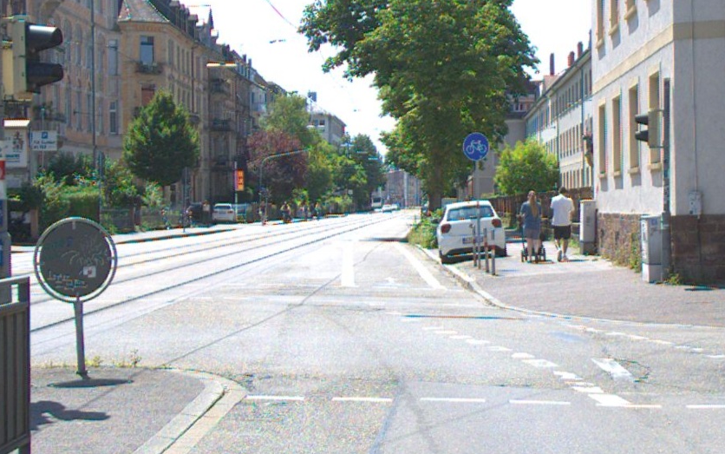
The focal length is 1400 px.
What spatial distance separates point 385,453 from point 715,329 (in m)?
9.84

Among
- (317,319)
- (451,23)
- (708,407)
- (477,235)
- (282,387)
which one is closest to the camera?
(708,407)

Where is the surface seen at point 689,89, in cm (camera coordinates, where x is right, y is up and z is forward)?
(542, 216, 2293)

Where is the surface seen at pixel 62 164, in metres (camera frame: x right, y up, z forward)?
(-14.93, 2.99, 71.02)

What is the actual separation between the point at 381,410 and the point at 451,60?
4271 cm

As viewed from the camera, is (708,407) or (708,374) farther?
(708,374)

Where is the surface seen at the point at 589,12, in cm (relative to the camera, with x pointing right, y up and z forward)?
(572, 514, 3495)

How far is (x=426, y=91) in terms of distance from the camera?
51686mm

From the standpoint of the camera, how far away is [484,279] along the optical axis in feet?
90.4

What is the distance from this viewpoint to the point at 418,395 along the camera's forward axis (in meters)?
11.2

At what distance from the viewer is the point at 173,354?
46.6 ft

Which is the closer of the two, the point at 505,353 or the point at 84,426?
the point at 84,426

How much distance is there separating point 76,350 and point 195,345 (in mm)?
1219

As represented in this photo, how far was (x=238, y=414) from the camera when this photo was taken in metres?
10.4

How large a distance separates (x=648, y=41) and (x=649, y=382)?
47.9 feet

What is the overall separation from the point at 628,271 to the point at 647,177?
177 cm

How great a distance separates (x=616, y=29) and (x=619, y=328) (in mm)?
13486

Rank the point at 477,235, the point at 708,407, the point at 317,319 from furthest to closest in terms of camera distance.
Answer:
1. the point at 477,235
2. the point at 317,319
3. the point at 708,407

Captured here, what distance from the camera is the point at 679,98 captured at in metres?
23.0

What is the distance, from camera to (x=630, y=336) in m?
16.1

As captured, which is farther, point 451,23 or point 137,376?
point 451,23

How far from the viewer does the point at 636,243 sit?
27.2 meters

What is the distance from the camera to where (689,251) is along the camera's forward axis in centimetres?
2294
